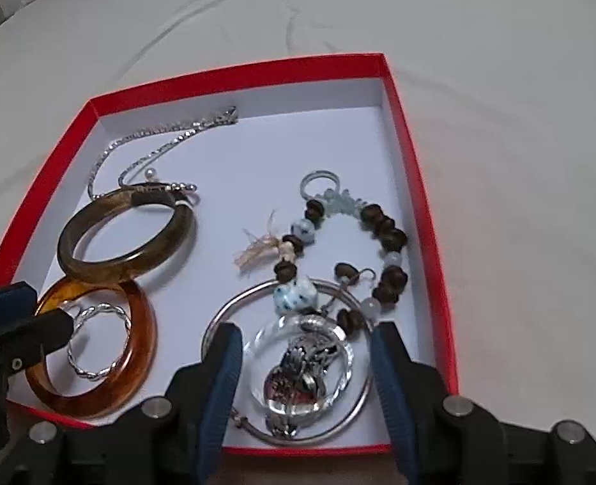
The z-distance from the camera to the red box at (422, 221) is 14.2 centimeters.
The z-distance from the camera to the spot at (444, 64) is 27.6 centimeters.
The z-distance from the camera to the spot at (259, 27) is 35.9 centimeters.
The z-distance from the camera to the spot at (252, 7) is 41.0 centimeters.
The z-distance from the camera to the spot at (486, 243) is 17.0 centimeters.
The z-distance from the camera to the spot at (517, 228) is 17.3 centimeters.
